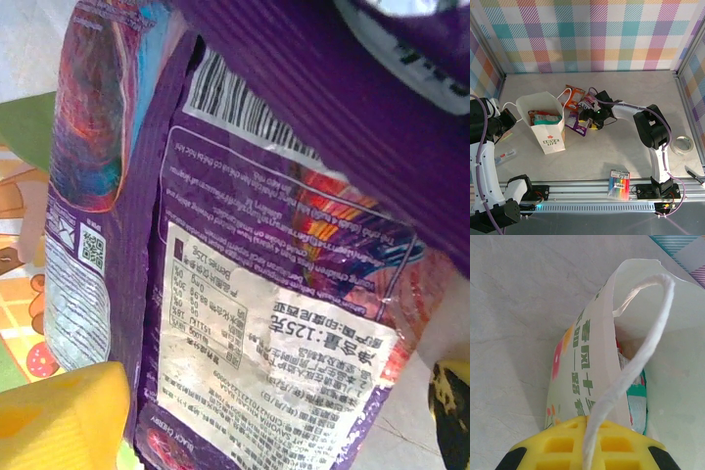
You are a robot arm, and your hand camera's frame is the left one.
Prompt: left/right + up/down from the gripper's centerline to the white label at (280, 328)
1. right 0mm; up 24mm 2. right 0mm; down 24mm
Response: 1.

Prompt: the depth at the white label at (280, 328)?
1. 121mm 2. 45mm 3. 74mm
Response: 3.

